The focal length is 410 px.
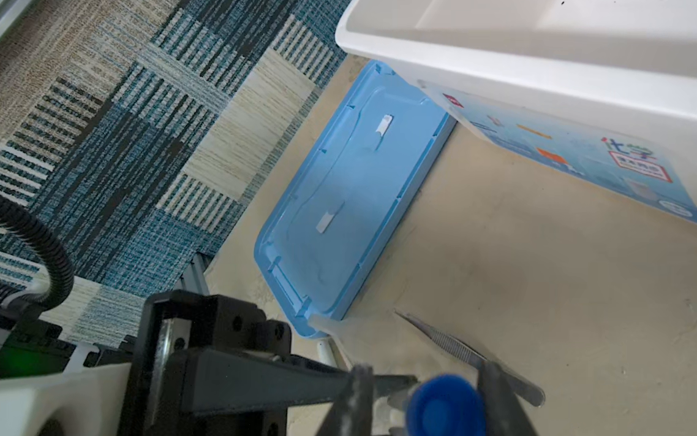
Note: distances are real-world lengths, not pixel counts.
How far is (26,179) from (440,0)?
65.8 centimetres

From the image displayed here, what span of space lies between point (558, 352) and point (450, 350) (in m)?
0.086

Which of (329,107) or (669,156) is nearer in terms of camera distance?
(669,156)

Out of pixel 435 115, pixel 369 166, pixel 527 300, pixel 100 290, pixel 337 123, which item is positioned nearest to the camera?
pixel 527 300

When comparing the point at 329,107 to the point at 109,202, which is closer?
the point at 329,107

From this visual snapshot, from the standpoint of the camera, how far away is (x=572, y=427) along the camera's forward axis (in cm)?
25.0

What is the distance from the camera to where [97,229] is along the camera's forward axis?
0.762 meters

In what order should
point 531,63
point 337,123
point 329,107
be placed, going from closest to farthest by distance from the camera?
point 531,63 < point 337,123 < point 329,107

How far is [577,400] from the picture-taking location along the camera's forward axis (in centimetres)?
25.4

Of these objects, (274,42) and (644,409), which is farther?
(274,42)

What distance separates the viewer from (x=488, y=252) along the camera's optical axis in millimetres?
344

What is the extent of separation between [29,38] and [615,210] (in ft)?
2.480

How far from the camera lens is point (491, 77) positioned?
16.9 cm

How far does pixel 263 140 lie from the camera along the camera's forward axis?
2.666 feet

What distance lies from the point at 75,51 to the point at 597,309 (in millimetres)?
739

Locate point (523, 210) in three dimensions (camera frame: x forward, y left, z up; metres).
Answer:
(0.331, -0.148, 0.005)

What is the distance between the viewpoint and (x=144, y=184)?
762 millimetres

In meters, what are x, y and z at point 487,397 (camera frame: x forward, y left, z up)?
(0.083, -0.028, -0.032)

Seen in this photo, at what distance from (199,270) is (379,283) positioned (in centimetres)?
46.6

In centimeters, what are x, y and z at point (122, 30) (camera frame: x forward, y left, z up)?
(66.7, 33.4, 26.9)

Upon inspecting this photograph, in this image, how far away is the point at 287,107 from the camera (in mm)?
807

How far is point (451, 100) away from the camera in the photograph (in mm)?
302

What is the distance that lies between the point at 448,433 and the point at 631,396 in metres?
0.217
